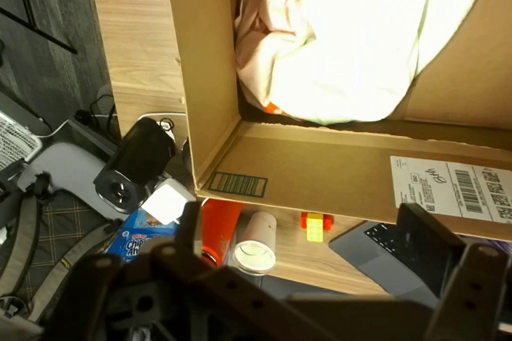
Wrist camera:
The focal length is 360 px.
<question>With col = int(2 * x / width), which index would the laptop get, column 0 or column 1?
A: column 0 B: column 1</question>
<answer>B: column 1</answer>
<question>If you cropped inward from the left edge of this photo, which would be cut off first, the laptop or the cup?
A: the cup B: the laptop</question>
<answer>A: the cup</answer>
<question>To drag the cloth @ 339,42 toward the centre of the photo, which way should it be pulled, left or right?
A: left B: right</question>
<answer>A: left</answer>
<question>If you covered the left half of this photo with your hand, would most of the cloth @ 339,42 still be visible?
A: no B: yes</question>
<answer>B: yes</answer>
